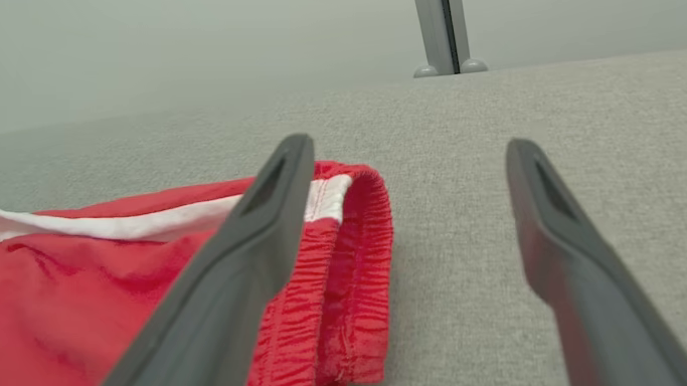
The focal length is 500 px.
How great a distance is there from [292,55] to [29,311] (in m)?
0.572

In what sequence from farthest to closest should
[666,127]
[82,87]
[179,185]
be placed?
[82,87], [179,185], [666,127]

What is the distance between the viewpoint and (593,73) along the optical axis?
338 mm

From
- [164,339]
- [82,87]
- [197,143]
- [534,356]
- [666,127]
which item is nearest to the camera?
[164,339]

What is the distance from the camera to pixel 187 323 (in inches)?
2.72

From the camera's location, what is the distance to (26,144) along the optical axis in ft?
1.780

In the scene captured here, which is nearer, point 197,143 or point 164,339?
point 164,339

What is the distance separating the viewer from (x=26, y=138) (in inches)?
22.17

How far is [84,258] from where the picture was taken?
0.913ft

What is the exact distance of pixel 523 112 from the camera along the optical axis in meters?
0.318

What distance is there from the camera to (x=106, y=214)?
295 mm

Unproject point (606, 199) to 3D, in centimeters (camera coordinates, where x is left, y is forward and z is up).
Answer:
(-13.0, 23.2, -0.4)

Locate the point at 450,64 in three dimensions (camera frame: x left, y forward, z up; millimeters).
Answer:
(-155, 692, 188)

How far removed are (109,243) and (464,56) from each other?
54.7cm

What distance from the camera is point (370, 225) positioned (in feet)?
0.688

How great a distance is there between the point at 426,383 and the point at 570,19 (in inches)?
22.47

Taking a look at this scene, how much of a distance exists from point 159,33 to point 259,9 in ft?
0.602

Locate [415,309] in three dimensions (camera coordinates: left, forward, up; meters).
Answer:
(-0.032, 0.220, -0.050)

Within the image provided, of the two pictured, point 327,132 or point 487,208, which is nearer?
point 487,208

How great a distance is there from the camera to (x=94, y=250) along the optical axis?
274 millimetres

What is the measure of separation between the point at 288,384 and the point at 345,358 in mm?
27

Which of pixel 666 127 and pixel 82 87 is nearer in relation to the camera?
pixel 666 127

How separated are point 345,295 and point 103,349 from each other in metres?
0.098
